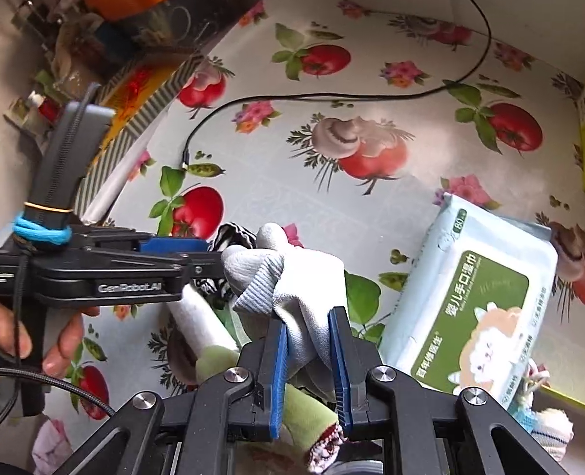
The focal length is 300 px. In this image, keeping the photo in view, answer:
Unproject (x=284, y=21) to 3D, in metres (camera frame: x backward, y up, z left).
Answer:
(-0.351, 0.310, 0.015)

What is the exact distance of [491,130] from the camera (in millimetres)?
243

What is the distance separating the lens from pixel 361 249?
24.0 centimetres

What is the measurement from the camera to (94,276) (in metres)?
0.12

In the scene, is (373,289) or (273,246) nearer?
(273,246)

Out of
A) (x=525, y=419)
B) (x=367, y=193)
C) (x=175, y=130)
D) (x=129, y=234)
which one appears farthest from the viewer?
(x=175, y=130)

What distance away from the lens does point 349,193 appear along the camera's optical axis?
0.858 feet

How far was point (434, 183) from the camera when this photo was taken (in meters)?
0.24

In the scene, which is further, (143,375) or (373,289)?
(143,375)

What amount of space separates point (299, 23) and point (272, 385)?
1.477 ft

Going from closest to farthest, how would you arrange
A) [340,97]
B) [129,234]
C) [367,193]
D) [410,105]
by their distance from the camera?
1. [129,234]
2. [367,193]
3. [410,105]
4. [340,97]

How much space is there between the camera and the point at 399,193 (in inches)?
9.78

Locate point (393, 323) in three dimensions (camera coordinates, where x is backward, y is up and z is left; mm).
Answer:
(-174, -54, -62)

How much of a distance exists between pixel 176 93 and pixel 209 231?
0.914 feet

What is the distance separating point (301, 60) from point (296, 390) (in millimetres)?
377

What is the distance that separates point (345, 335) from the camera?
0.10m

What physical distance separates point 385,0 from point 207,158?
0.35m

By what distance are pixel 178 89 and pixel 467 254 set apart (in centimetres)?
46.1

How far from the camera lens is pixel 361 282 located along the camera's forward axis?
231 mm

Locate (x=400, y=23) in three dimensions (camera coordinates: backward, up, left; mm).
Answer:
(-335, 312, -153)

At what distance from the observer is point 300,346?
0.12 m

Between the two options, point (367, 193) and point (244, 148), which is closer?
point (367, 193)

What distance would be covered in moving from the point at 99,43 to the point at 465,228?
2.297ft
